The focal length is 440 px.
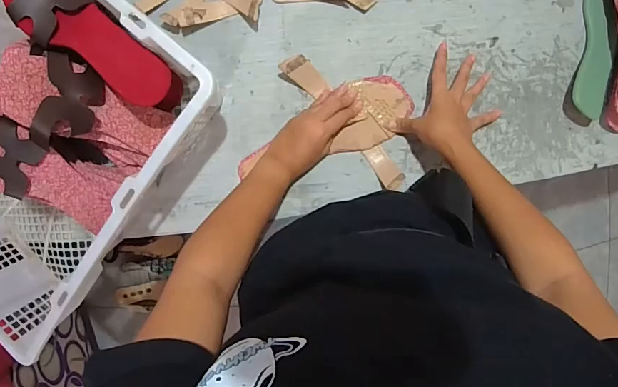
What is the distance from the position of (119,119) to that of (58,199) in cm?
13.1

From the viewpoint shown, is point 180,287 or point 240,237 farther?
point 240,237

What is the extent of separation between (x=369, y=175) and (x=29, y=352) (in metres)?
0.520

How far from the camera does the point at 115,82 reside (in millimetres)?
424

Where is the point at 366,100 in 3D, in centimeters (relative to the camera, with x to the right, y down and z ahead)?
(7.3, -11.9, 55.2)

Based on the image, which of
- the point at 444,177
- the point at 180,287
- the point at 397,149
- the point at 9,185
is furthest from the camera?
the point at 397,149

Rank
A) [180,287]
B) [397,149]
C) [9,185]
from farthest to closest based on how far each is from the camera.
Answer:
[397,149], [9,185], [180,287]

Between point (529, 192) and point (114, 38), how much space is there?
4.293ft

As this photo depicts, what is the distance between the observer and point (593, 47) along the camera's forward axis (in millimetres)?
507

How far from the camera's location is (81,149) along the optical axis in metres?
0.570

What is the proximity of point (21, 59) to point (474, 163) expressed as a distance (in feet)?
1.646

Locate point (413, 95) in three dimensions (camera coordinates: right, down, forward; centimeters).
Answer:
(13.7, -12.6, 55.5)

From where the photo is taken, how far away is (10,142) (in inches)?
16.70

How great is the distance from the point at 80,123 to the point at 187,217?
20.7 centimetres

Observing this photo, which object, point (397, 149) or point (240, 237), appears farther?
point (397, 149)

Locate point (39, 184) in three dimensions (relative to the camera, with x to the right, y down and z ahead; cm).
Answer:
(-32.8, 0.1, 46.7)

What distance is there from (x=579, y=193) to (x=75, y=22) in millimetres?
1478

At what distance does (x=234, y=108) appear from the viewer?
574 mm

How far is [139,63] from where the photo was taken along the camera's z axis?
1.427ft

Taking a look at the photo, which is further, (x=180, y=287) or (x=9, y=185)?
(x=9, y=185)

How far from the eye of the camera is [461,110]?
508 mm

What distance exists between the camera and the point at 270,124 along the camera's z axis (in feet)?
1.886

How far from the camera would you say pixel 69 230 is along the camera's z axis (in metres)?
0.619
